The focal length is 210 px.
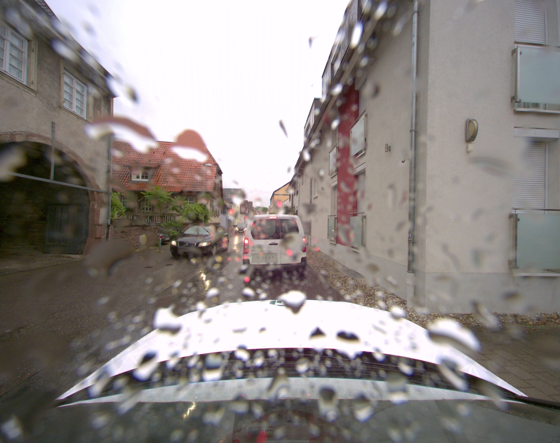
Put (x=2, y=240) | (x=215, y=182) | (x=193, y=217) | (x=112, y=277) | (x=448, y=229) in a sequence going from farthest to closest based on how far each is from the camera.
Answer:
(x=215, y=182)
(x=193, y=217)
(x=2, y=240)
(x=112, y=277)
(x=448, y=229)

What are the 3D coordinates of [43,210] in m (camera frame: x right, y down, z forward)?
(-9.44, -0.39, 8.22)

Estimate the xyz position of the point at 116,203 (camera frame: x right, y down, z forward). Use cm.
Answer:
(-758, -76, 951)

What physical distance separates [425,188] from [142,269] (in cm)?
777

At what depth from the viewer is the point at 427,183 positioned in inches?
146

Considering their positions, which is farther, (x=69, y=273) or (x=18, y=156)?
(x=18, y=156)

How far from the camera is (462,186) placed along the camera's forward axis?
373cm

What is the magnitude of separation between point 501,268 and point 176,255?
986 cm

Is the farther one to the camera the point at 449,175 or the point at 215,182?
the point at 215,182

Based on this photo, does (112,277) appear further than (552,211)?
Yes

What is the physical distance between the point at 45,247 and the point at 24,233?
2.96ft

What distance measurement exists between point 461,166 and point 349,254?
4078 millimetres

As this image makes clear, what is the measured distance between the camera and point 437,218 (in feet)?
12.2

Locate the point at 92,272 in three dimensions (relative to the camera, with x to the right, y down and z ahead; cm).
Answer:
(-545, 147, 595)

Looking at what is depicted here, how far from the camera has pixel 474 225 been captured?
12.3 feet

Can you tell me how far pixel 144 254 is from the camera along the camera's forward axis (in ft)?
31.3

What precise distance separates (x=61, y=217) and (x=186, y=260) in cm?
500

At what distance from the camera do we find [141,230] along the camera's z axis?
35.7ft

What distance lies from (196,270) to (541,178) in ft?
33.4

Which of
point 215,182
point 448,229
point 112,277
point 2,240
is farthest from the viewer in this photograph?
point 215,182

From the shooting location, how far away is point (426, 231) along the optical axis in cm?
369

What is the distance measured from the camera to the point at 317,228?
12056 mm

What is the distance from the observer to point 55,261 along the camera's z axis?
290 inches
